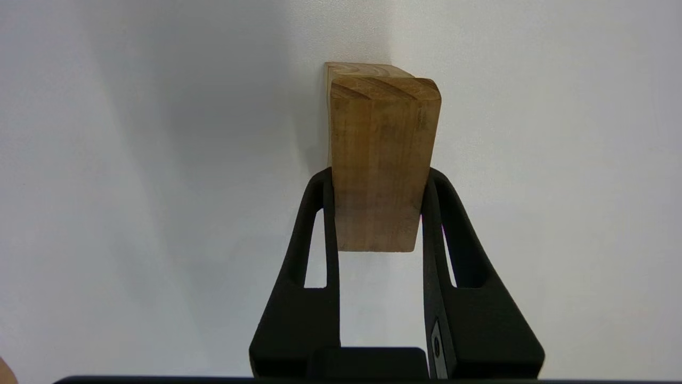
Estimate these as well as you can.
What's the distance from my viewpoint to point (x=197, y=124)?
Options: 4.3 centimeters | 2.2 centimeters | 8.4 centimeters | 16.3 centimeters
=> 16.3 centimeters
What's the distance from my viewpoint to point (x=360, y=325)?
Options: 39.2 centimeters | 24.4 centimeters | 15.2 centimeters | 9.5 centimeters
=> 24.4 centimeters
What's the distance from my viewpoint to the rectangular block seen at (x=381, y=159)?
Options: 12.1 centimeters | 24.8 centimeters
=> 12.1 centimeters
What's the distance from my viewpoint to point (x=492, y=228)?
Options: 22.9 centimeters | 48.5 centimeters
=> 22.9 centimeters
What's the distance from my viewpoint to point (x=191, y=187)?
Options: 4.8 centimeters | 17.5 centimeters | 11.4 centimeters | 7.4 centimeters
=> 17.5 centimeters
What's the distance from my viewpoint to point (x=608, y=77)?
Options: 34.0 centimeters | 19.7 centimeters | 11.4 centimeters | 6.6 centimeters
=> 19.7 centimeters
